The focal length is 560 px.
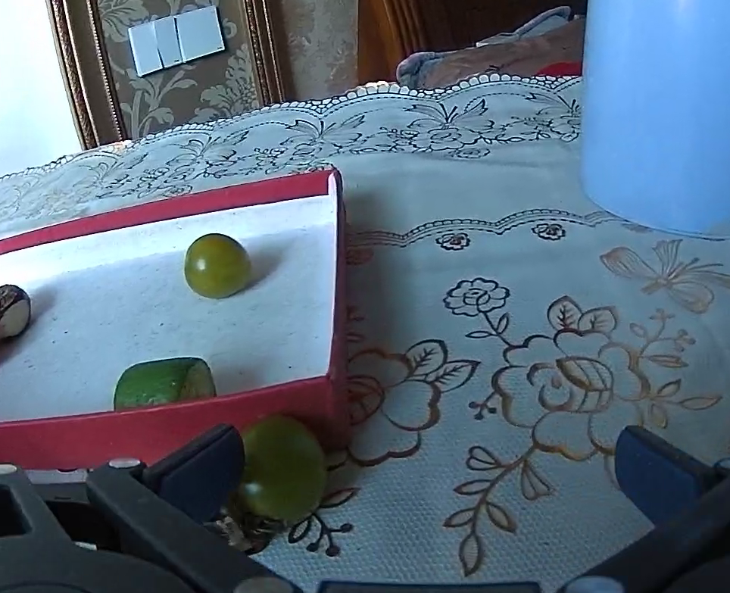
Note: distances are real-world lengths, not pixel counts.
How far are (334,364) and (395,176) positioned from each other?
23.8 centimetres

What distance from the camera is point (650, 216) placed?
0.948 ft

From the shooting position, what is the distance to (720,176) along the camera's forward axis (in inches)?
10.16

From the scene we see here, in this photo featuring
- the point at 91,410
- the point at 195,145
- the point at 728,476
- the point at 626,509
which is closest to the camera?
the point at 728,476

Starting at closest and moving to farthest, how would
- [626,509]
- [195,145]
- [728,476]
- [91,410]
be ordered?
[728,476]
[626,509]
[91,410]
[195,145]

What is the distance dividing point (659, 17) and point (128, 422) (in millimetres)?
306

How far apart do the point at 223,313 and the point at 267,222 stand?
8.3 centimetres

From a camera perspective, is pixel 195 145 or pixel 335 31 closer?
pixel 195 145

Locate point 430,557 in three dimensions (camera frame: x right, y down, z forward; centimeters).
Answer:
(1.8, 7.7, 15.3)

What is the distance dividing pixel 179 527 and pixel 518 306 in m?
0.200

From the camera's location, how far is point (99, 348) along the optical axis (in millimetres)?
271

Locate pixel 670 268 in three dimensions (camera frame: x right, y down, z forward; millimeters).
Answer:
(150, -14, 250)

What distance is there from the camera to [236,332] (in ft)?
0.863

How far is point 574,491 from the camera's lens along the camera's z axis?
162 millimetres

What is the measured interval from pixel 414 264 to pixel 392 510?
148 millimetres

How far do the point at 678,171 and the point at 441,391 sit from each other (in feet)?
0.605

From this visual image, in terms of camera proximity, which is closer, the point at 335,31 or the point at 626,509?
the point at 626,509

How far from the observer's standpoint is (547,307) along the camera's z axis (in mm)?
242

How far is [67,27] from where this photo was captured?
746 mm

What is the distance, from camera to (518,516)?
159 mm

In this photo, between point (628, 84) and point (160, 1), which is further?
point (160, 1)

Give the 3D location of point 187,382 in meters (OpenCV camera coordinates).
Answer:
(-0.063, 0.030, 0.191)

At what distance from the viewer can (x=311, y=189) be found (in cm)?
33.4
